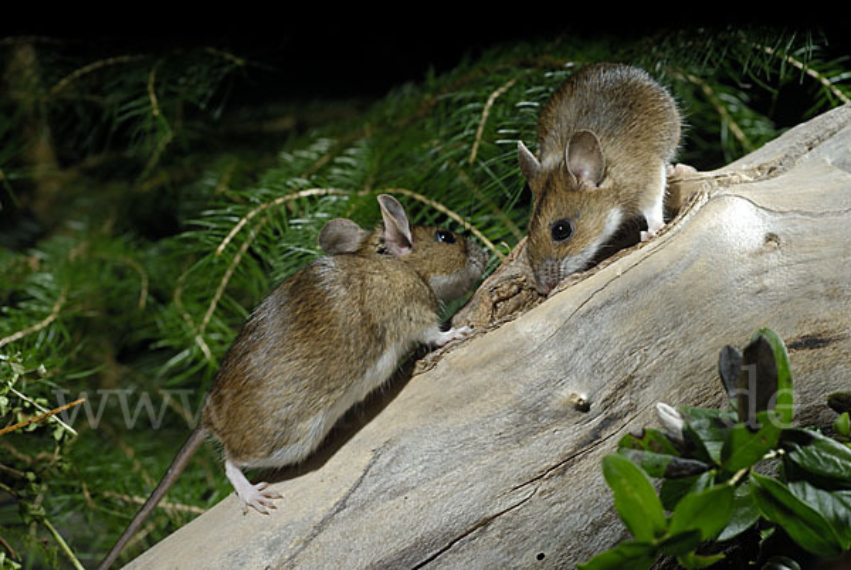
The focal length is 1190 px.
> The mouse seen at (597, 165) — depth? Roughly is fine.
12 in
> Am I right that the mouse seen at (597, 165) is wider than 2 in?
No
